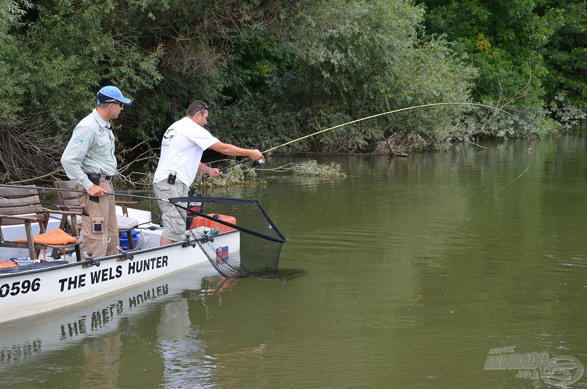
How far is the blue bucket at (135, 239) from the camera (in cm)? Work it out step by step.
Edge pixels: (119, 239), (140, 239)
Physical size ≈ 25.4 cm
Size in the image = 140 − 119 = 21 px
Focal length ≈ 1330 px
Distance = focal length × physical size / size in the image = 1330 × 25.4 / 21 = 1608.7 cm
